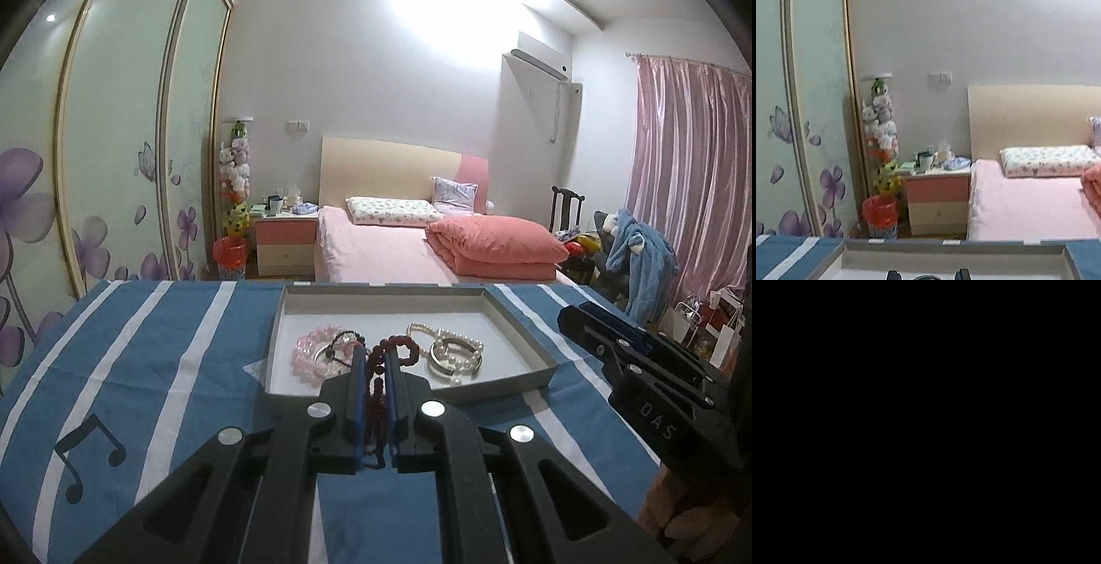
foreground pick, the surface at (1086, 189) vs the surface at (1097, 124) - The surface at (1086, 189)
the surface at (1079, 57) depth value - 2.1 meters
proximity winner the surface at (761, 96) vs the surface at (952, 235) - The surface at (761, 96)
